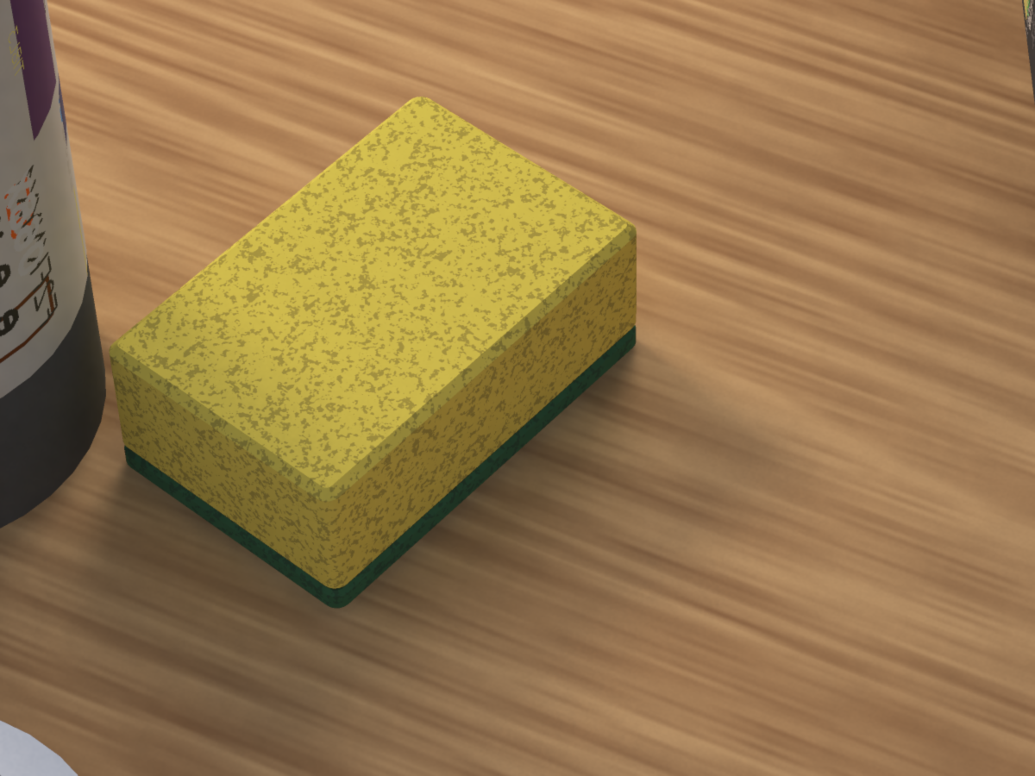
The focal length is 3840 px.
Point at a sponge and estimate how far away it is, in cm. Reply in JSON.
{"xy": [376, 348], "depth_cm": 81.5}
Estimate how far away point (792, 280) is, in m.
0.88
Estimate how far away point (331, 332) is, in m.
0.82
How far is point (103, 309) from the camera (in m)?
0.88
